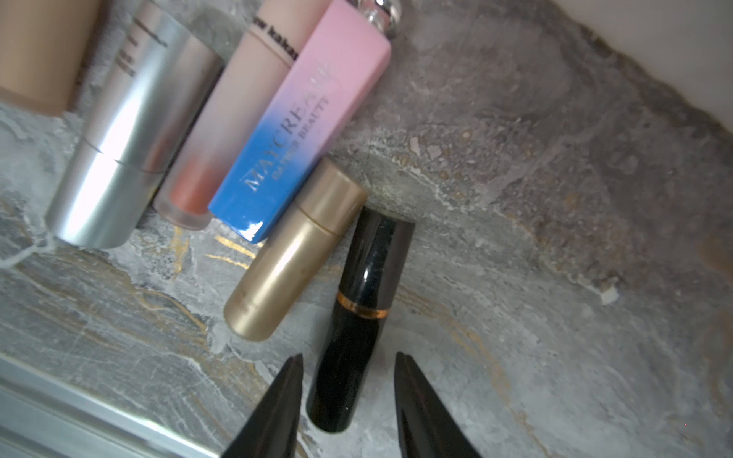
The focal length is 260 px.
- If a tool sweeps the peach tube at 238,118 leftward in the camera image, does the peach tube at 238,118 get closer to the silver tube at 126,130?
a. yes
b. no
- a
- If the pink-and-blue stick at 300,130 and the silver tube at 126,130 were swept leftward together in the camera's view, which of the silver tube at 126,130 or the pink-and-blue stick at 300,130 would be at the back, liable to be bumped from behind?
a. the silver tube
b. the pink-and-blue stick
- b
- Pushing the peach tube at 238,118 rightward: does that bring it nearer the image centre?
a. yes
b. no
- a
